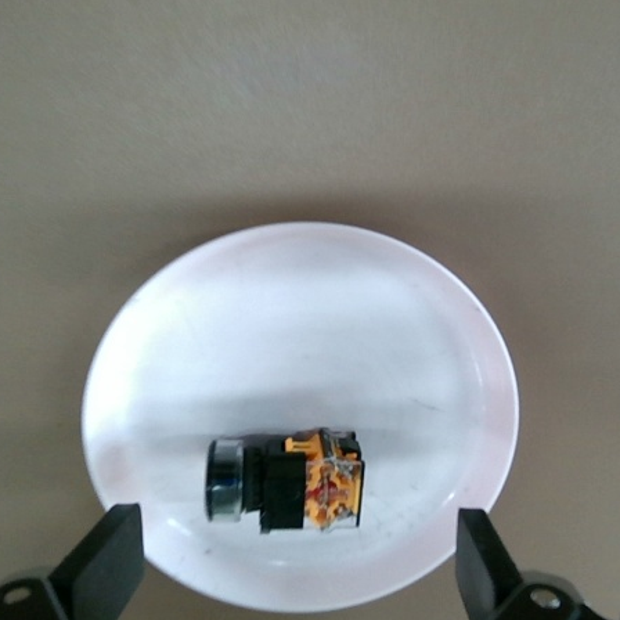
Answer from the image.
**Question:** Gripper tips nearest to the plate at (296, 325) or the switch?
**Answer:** switch

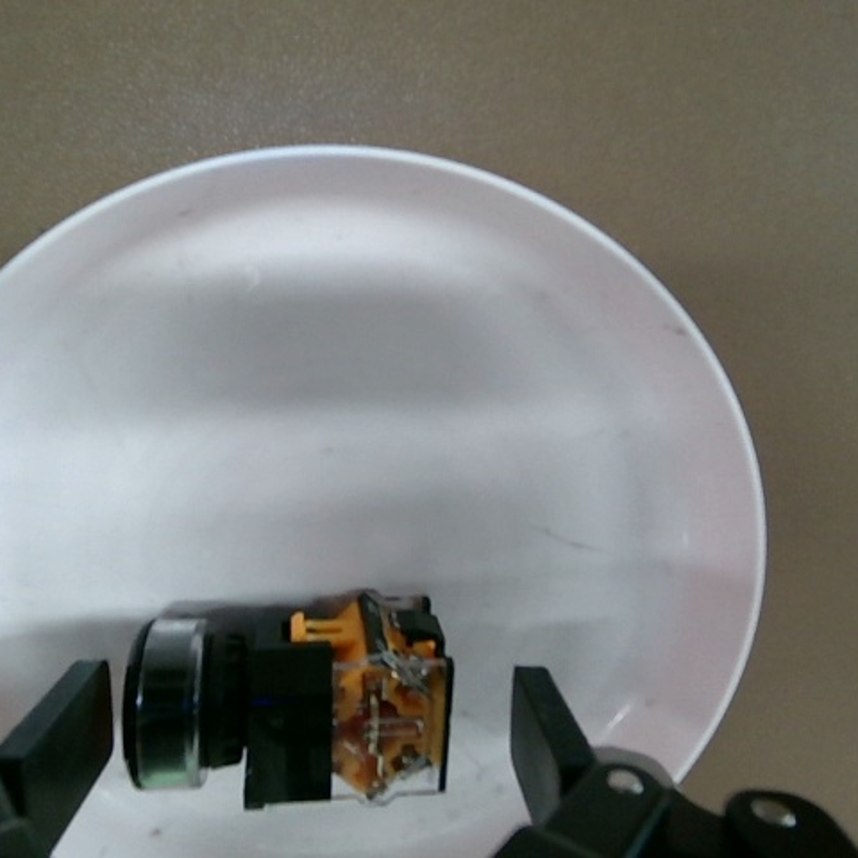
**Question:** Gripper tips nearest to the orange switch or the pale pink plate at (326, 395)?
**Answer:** orange switch

